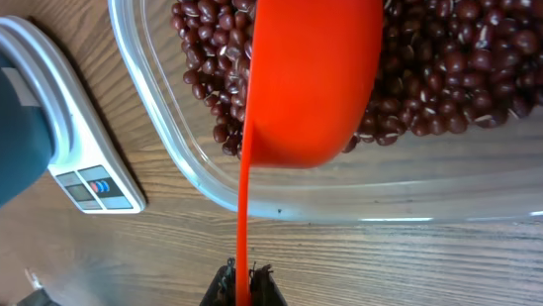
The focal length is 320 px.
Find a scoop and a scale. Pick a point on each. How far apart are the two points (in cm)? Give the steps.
Scoop: at (316, 48), depth: about 8.9 cm
Scale: at (88, 170), depth: about 33.8 cm
Gap across the image: about 19.4 cm
Depth gap = 33.8 - 8.9 = 24.9 cm
Straight-line distance = sqrt(gap across the image^2 + depth gap^2) = sqrt(19.4^2 + 24.9^2) = 31.6 cm
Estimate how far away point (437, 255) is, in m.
0.17
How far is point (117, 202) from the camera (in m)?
0.34
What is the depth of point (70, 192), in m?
0.41
